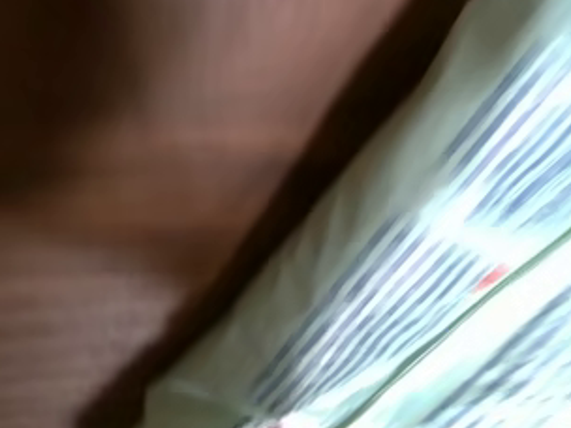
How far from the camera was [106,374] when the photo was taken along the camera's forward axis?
0.114 m

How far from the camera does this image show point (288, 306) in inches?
3.98

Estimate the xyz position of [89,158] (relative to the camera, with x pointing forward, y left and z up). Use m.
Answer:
(0.096, 0.031, 0.009)

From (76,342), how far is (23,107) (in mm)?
44

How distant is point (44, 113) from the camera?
0.300 ft

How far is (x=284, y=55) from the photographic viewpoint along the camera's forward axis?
0.322 ft

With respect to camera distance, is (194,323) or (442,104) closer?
(442,104)

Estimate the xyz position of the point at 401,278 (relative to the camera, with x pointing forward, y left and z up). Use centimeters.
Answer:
(9.6, -1.8, -1.0)

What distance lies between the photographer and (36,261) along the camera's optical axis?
0.330ft

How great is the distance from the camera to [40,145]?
93 mm

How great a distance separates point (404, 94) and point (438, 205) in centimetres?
2.4

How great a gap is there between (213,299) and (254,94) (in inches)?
1.52

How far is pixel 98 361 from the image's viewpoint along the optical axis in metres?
0.112

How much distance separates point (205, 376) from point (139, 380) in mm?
15

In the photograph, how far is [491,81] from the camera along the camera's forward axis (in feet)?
0.292

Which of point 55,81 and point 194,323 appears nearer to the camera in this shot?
point 55,81

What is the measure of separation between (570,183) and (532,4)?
27 millimetres

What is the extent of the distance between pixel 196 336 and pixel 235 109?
0.045 m

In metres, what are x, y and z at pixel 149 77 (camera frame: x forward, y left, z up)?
(0.094, 0.021, 0.021)

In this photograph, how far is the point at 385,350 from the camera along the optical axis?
10.1cm
